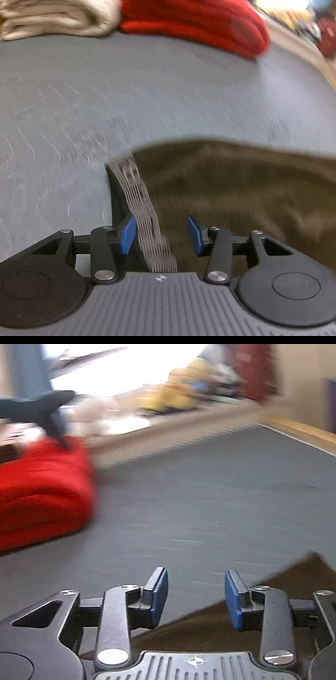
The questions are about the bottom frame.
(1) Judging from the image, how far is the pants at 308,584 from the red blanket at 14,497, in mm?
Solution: 721 millimetres
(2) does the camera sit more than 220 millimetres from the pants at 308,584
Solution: yep
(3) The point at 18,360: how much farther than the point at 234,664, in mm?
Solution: 1341 millimetres
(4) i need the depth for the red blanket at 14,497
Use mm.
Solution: 683 millimetres
